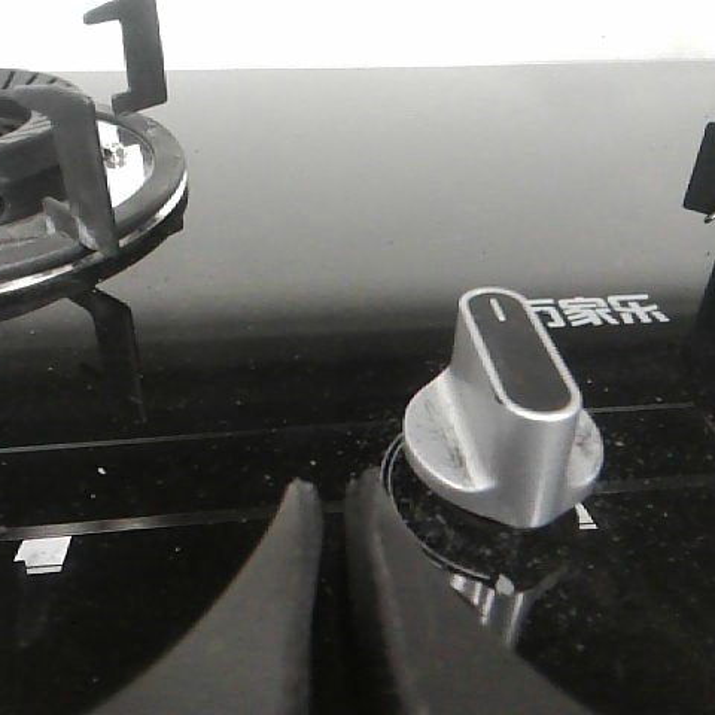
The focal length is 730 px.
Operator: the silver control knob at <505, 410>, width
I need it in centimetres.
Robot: roughly 3.9 centimetres
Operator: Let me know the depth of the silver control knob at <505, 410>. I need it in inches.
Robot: roughly 5.5 inches
